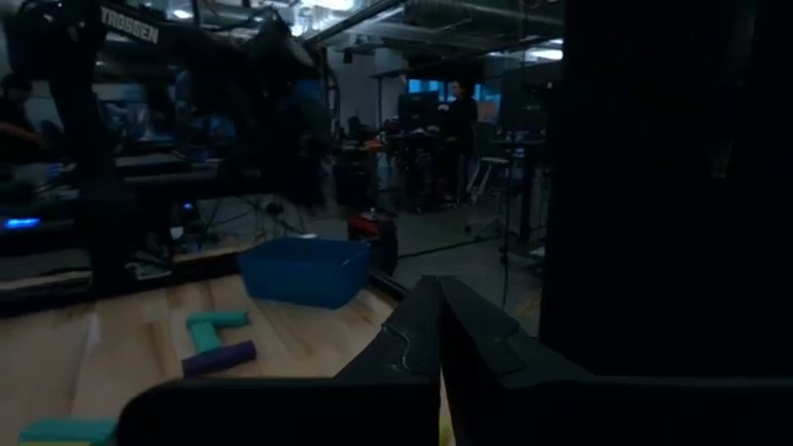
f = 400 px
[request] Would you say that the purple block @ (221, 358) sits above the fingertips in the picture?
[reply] No.
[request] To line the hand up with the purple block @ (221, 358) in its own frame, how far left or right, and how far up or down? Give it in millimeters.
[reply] Move 211 mm left and 240 mm down.
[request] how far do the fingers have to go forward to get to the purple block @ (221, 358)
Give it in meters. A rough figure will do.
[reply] Close to 0.27 m.
